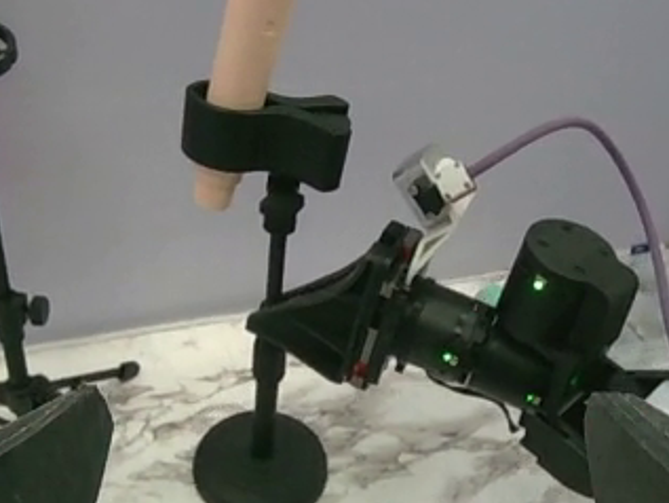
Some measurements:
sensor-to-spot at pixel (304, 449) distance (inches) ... 27.0
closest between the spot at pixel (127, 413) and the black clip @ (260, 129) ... black clip @ (260, 129)
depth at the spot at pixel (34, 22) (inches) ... 24.2
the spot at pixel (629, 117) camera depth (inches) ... 35.2
